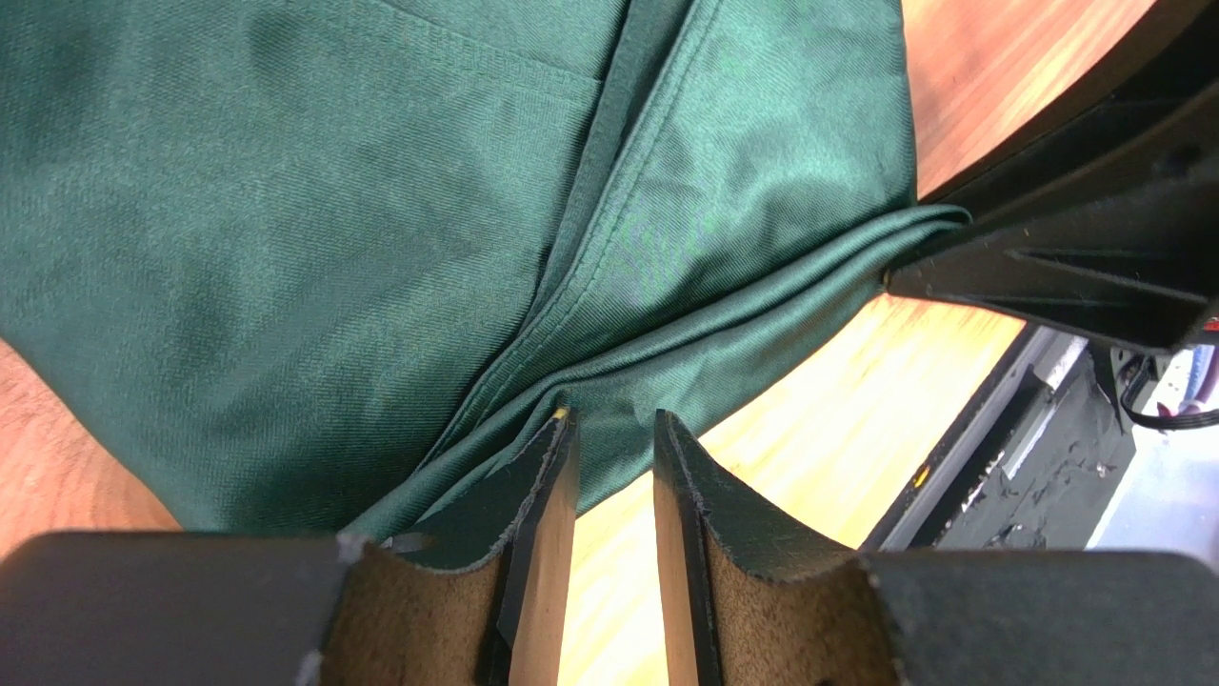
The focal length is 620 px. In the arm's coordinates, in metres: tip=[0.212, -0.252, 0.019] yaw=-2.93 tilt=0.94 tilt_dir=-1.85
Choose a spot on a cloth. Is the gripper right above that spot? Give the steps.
Cloth: at (395, 220)
Spot straight below the gripper: (597, 421)
Error right in the picture ≈ -0.048 m
Error up in the picture ≈ 0.047 m
Picture right, in the arm's axes = (cos(yaw), sin(yaw)) = (cos(-2.93), sin(-2.93)) = (-0.978, -0.210)
Picture up, in the arm's axes = (-sin(yaw), cos(yaw)) = (0.210, -0.978)
Move = error right * picture right + error up * picture up = -0.048 * (-0.978, -0.210) + 0.047 * (0.210, -0.978) = (0.057, -0.036) m
Target = tip + move = (0.212, -0.252) + (0.057, -0.036) = (0.269, -0.288) m
Length of the move = sqrt(0.057^2 + (-0.036)^2) = 0.067 m
Lined up (within 0.02 m)? 0.067 >= 0.02, so no
